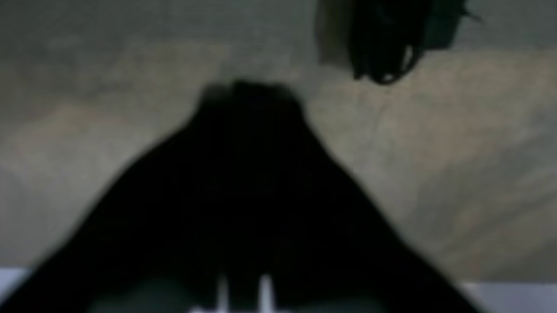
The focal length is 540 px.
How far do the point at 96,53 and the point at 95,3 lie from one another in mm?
76

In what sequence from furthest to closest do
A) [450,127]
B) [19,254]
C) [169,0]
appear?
[19,254] → [450,127] → [169,0]

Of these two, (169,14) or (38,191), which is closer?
(169,14)

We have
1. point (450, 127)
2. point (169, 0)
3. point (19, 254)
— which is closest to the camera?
point (169, 0)

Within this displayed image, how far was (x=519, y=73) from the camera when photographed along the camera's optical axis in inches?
30.37

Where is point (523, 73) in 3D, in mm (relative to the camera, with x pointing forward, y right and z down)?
(772, 334, -115)

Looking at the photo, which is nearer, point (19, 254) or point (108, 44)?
point (108, 44)

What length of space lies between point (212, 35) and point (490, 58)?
0.375 m

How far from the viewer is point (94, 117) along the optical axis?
2.623ft

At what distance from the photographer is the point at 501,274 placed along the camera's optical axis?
112.3 cm

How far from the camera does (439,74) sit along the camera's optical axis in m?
0.768

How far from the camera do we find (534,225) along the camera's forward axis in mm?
1014

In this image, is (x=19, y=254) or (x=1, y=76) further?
(x=19, y=254)

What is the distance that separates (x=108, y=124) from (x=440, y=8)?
0.492m

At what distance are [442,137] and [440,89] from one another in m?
0.095

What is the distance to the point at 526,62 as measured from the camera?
29.96 inches

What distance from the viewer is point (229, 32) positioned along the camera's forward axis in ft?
2.318

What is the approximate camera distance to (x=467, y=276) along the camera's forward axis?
1.127 m

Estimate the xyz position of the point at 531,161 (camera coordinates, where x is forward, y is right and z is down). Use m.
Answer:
(0.897, 0.400, 0.008)

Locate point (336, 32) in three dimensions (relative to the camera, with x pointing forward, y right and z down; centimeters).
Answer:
(71.1, 7.4, -16.1)

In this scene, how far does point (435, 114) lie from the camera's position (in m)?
0.818

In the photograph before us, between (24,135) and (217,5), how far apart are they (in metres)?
0.381

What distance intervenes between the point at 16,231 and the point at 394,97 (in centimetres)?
72.4
